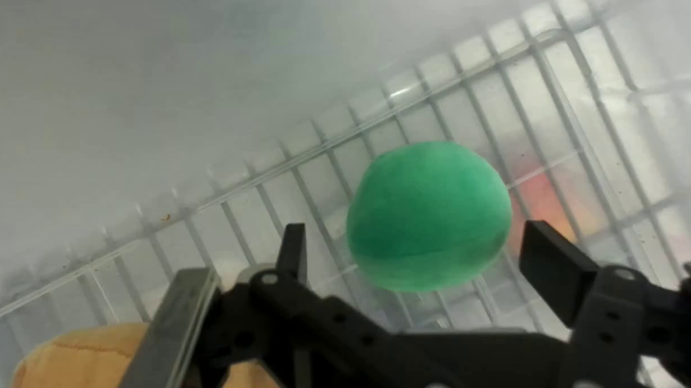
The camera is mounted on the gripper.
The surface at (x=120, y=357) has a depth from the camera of 0.15 m.
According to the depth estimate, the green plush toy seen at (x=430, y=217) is 0.15 m from the camera.
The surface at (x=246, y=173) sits 0.21 m from the camera.
